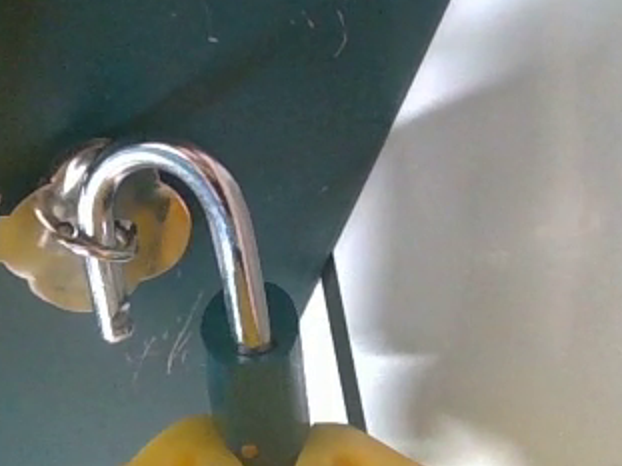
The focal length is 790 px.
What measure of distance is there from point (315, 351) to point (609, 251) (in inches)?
2.13

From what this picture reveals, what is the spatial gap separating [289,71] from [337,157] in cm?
1.9

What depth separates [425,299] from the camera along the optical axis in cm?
11.0

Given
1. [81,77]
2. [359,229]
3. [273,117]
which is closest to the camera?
[81,77]

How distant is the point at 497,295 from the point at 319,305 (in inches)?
1.37

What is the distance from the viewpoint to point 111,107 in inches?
3.23

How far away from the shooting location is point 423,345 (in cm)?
11.1

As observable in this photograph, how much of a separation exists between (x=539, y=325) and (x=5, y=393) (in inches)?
2.69

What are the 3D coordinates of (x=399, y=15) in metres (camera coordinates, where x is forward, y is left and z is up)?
(0.099, -0.011, 0.028)

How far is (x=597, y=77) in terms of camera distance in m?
0.088

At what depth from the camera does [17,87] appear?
73 millimetres

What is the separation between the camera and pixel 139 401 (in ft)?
0.396

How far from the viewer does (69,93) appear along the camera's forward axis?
3.06 inches

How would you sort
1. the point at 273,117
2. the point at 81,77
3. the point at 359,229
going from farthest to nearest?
the point at 359,229 > the point at 273,117 > the point at 81,77

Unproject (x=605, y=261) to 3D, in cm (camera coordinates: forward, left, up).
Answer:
(8.9, -3.2, -0.3)

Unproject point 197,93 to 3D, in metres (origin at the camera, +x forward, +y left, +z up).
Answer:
(0.088, 0.013, 0.016)

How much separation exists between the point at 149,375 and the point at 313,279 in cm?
2.9

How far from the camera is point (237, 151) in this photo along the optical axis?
0.098 m

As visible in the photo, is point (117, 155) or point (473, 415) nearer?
point (117, 155)

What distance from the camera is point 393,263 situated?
4.50 inches

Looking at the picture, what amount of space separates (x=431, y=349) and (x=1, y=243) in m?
0.058

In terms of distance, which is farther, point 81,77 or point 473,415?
point 473,415
